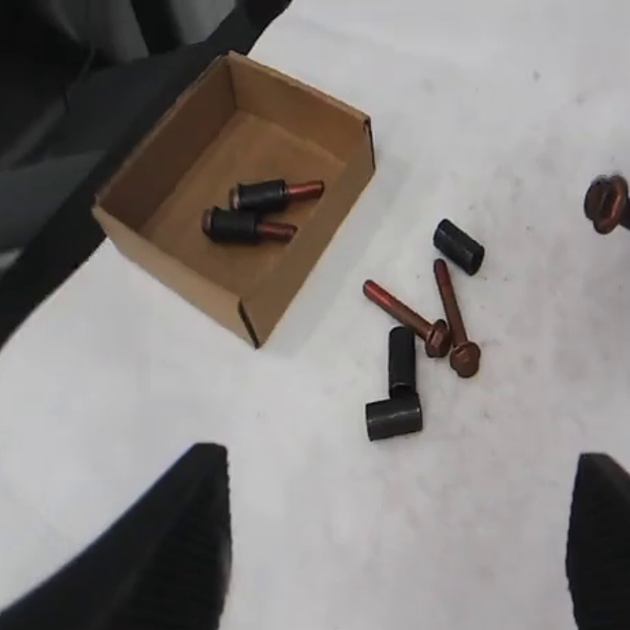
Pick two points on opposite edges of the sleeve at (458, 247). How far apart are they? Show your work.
Real span ≈ 3.5 cm
Endpoints: (435, 229), (481, 264)
Apparent span = √((481 − 435)² + (264 − 229)²) = 58 px
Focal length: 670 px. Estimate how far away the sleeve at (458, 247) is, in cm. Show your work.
Distance from the camera = focal length × real span / apparent span = 670 × 3.5 / 58 = 40.4 cm
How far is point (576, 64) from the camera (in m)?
0.514
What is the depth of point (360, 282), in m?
0.425
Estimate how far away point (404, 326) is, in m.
0.391
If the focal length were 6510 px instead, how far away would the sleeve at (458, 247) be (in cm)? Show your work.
Distance from the camera = focal length × real span / apparent span = 6510 × 3.5 / 58 = 392.8 cm
